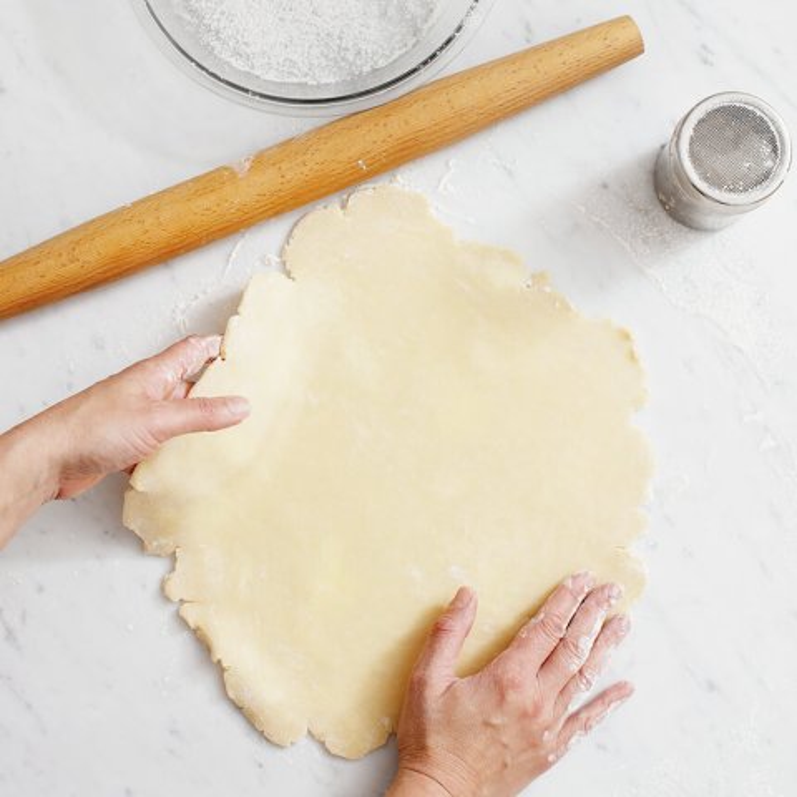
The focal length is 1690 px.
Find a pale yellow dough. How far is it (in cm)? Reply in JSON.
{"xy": [389, 467], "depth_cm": 111.4}
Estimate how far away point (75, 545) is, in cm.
113.6
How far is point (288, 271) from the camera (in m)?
1.137
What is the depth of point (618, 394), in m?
1.128
